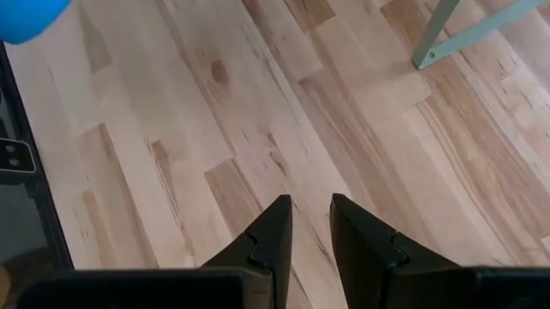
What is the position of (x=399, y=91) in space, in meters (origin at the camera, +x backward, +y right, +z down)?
(-0.312, 0.135, -0.068)

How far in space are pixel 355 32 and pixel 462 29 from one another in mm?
115

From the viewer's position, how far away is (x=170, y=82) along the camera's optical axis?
1.197 feet

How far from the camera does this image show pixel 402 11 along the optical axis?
328mm

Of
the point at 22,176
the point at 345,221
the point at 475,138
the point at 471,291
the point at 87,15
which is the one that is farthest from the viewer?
the point at 87,15

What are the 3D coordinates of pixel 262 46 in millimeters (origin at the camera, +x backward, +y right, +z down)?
(-351, -14, -129)

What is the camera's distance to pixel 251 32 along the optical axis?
35.8 centimetres

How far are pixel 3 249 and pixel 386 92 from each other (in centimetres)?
48.2

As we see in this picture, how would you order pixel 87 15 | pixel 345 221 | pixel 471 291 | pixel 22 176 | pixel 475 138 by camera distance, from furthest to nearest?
pixel 87 15
pixel 22 176
pixel 475 138
pixel 345 221
pixel 471 291

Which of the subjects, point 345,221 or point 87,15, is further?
point 87,15

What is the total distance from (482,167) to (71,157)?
1.534ft

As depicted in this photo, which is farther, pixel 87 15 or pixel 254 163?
pixel 87 15

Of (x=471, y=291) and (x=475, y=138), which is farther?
(x=475, y=138)

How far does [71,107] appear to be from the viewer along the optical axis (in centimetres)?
38.5

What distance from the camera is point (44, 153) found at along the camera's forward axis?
0.379m

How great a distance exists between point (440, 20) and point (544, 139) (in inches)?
6.55

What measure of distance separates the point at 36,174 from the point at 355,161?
1.245 feet

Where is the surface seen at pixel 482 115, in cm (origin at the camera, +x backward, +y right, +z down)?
(-29.1, 21.4, -4.0)

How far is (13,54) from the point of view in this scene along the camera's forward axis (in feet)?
1.376

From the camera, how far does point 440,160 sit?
29.1cm

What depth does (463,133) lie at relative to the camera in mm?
292

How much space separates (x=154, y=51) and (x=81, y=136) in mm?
140

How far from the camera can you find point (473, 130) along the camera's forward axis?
29.0 cm
